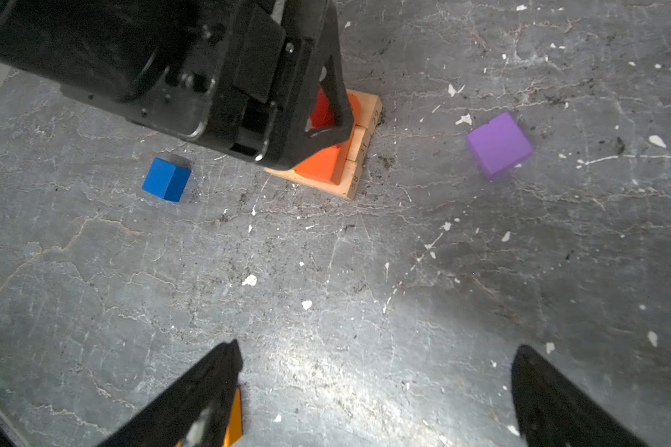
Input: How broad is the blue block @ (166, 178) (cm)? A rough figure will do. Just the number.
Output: 3
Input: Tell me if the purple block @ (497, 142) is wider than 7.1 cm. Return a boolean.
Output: false
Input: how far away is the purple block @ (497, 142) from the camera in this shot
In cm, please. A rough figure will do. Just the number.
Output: 18
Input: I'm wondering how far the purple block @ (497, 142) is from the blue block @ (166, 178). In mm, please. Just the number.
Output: 268
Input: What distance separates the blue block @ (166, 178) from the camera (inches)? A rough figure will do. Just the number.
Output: 10
